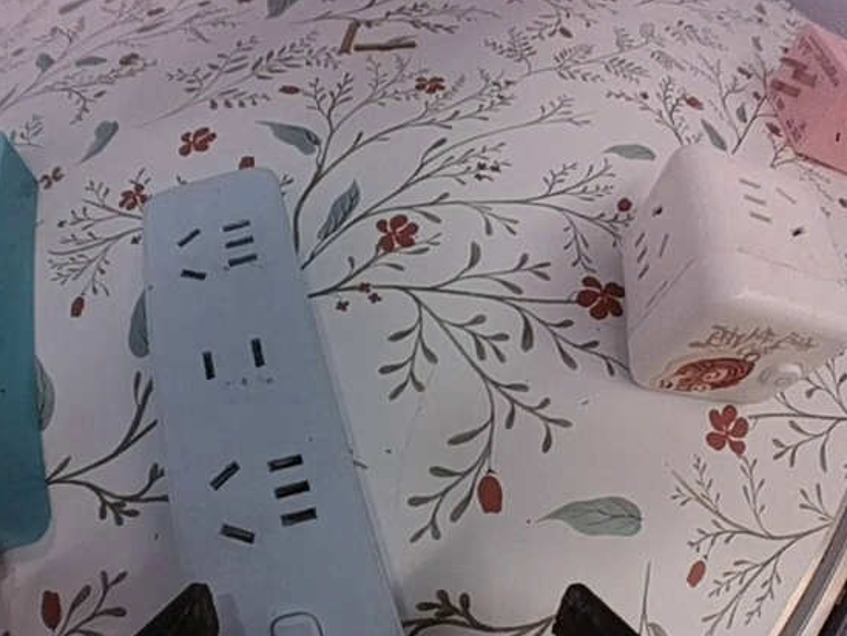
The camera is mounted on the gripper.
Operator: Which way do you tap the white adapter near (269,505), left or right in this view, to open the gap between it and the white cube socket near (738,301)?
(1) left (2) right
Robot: 1
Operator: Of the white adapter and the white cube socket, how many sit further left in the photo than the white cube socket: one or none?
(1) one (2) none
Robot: 1
